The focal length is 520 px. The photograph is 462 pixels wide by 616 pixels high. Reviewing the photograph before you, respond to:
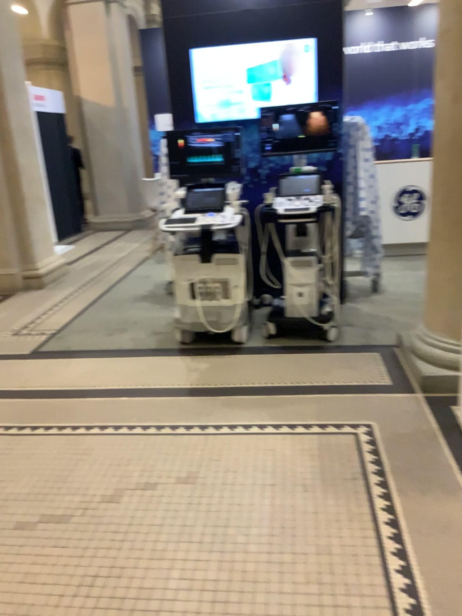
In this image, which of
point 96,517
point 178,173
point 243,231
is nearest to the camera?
point 96,517

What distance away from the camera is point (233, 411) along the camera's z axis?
2.91m

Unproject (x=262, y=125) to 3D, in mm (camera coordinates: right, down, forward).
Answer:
(251, -1370, 4016)

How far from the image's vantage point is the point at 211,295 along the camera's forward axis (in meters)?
3.94

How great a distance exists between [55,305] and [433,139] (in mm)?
3632

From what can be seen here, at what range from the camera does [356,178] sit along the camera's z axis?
4219 millimetres

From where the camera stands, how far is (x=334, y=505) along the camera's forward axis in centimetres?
212

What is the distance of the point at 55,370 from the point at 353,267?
2718mm

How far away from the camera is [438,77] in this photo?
2658 millimetres

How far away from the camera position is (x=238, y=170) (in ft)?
12.4

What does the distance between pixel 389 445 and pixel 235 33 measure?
328 centimetres

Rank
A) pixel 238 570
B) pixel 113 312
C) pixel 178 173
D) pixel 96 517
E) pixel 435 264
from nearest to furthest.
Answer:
pixel 238 570 < pixel 96 517 < pixel 435 264 < pixel 178 173 < pixel 113 312

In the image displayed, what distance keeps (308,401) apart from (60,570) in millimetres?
1560

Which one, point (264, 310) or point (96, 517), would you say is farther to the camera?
point (264, 310)

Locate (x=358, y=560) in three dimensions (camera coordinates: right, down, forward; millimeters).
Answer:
(455, 918, 1826)

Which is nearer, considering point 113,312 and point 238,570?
point 238,570

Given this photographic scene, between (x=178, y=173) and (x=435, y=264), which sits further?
(x=178, y=173)

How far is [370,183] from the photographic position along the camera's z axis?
14.4ft

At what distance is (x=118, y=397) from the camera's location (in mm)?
3176

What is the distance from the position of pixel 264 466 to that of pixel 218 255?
1873 millimetres

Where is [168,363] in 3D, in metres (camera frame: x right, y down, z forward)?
(-0.43, 0.44, 3.62)

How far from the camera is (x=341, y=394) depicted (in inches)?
118

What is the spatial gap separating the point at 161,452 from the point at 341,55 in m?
3.22
